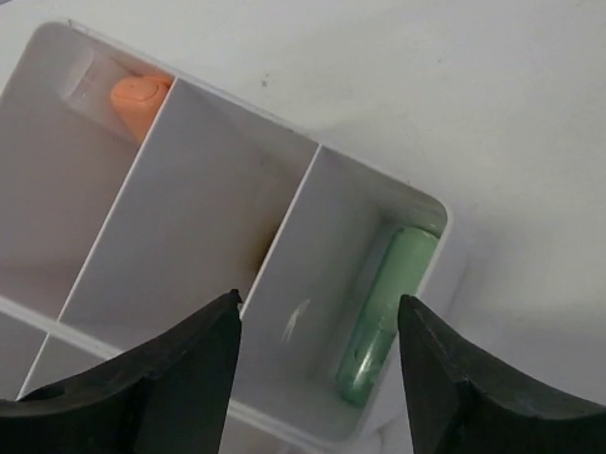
Where along the depth axis is the spot at column 473, row 325, counting from the camera? In centimeters, please. Answer in a sentence.
=> In this image, the depth of the spot at column 473, row 325 is roughly 21.9 cm.
Camera-to-spot at column 356, row 174 range? In centimeters, please. Answer in a sentence.
=> The spot at column 356, row 174 sits 17.7 cm from the camera.
how far apart the spot at column 164, row 100 and the spot at column 321, row 299
In centimeters, please. Reply in plain English.
=> Straight-line distance, the spot at column 164, row 100 to the spot at column 321, row 299: 9.7 cm.
How far is it from the spot at column 368, row 69 over to the spot at column 500, row 71? In centimeters, please. Answer in a sentence.
=> The spot at column 368, row 69 and the spot at column 500, row 71 sit about 7.1 cm from each other.
